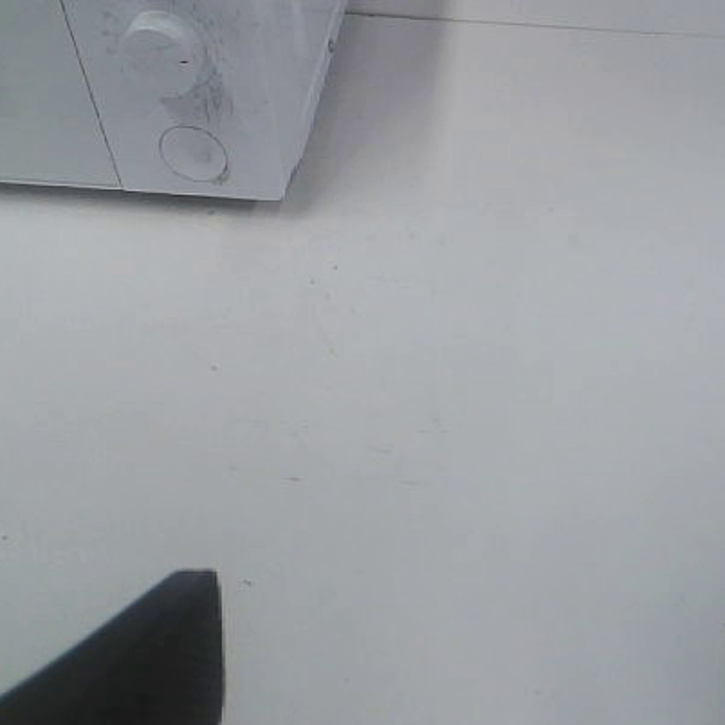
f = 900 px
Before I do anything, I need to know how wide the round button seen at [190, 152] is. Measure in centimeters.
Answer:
3.6 cm.
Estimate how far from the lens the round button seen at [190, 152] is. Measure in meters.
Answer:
0.495 m.
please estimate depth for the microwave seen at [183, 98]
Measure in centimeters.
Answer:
46.7 cm.
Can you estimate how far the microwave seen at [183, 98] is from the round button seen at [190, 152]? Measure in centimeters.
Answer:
3.5 cm.
